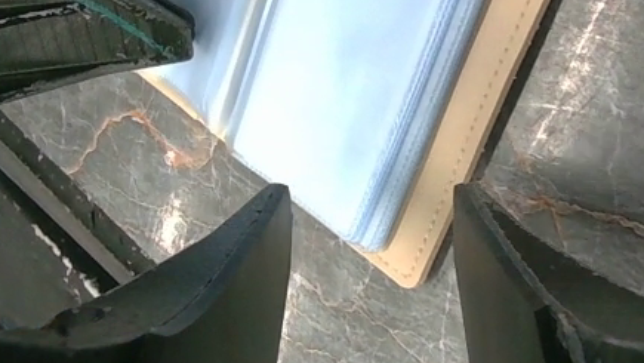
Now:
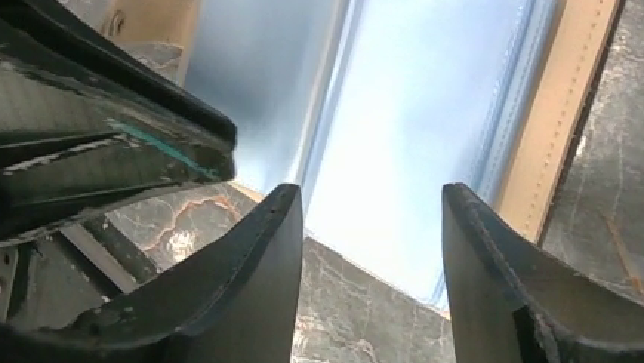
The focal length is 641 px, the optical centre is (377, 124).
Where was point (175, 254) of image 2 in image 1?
[97, 175]
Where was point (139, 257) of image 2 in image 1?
[71, 186]
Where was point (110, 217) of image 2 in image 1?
[40, 141]
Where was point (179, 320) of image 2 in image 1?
on the gripper
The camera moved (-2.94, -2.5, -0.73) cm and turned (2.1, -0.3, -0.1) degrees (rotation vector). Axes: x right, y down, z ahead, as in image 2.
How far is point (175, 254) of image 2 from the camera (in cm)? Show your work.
In image 1: (97, 175)
Lens distortion: small
Without the rotation = (97, 175) rotated by (-2.1, 0.3, 0.1) degrees = (100, 198)
Shift in x = 100 − 175 = -75 px
Pixels from centre = 100 − 377 = -277 px
Depth = (focal length × move right − pixels from centre × move ahead) / shift = (641 × (-2.94) − (-277) × (-0.73)) / (-75) = (-1884.54 − 202.21) / (-75) = -2086.75 / (-75) = 27.8 cm
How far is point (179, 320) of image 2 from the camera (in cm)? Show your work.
In image 1: it moves with the camera, so can't triangulate
Depth by eye ≈ 7.3 cm
